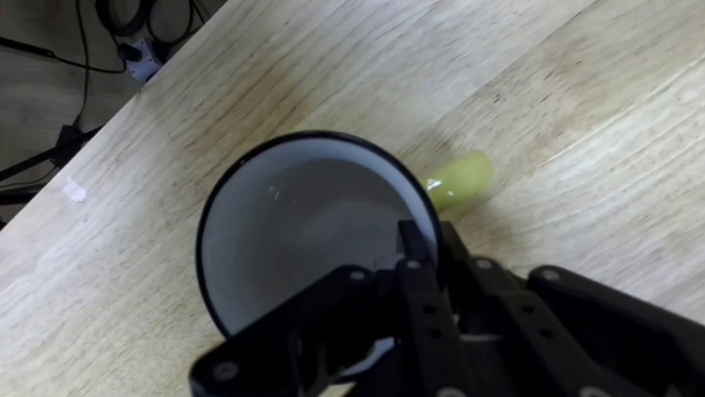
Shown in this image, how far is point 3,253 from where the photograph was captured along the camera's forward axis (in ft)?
1.010

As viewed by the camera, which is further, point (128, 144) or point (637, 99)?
point (128, 144)

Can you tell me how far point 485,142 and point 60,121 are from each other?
1.269 m

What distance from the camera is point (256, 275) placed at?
0.623ft

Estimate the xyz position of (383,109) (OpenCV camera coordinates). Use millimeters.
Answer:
(16, -52, 230)

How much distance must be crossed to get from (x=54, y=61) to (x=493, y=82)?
1.296 m

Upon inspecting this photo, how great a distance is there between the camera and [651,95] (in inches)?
7.82

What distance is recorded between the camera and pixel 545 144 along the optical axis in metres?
0.211

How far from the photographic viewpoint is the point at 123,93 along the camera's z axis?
106.1 centimetres

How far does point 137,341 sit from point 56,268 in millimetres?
83

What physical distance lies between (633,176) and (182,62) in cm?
26.7

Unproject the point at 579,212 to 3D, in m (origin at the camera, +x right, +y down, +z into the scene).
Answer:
(0.117, 0.006, 0.210)

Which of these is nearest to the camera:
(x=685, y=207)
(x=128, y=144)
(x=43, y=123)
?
(x=685, y=207)

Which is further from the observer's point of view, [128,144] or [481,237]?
[128,144]

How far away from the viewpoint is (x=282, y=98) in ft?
0.800

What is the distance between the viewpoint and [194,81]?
0.257m

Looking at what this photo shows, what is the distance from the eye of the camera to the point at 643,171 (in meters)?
0.202

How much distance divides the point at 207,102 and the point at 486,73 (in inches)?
6.65

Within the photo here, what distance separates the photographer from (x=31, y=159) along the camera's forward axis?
3.025 ft

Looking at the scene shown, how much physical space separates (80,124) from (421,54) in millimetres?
1183

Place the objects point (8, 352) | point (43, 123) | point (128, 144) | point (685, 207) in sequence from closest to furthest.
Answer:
point (685, 207)
point (128, 144)
point (8, 352)
point (43, 123)

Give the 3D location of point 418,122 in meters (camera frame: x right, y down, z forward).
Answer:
(0.036, -0.044, 0.226)

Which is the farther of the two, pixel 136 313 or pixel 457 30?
pixel 136 313
